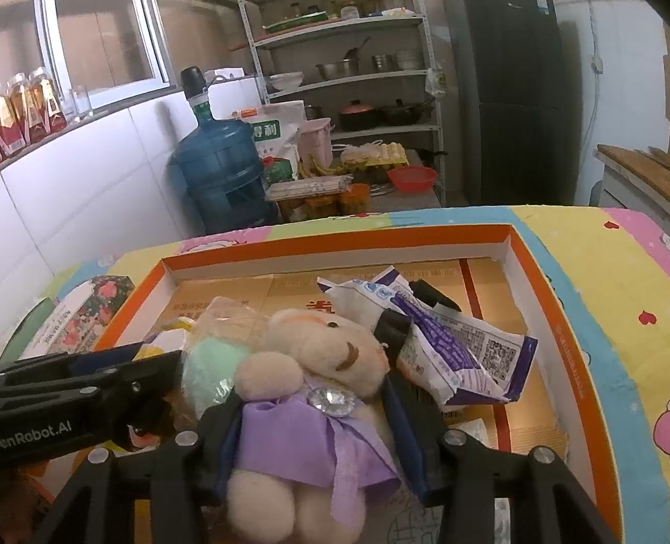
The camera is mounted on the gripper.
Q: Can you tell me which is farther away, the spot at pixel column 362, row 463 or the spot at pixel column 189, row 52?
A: spot at pixel column 189, row 52
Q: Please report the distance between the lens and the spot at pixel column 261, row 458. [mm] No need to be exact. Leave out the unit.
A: 70
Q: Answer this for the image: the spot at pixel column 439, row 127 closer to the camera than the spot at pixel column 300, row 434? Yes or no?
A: no
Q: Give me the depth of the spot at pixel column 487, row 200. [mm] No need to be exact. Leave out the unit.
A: 1681
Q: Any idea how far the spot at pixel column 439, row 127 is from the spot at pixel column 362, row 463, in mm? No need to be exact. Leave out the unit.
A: 1914
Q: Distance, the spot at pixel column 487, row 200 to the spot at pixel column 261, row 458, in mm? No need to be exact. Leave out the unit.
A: 1925
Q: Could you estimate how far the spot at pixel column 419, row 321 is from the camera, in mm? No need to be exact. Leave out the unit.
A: 139
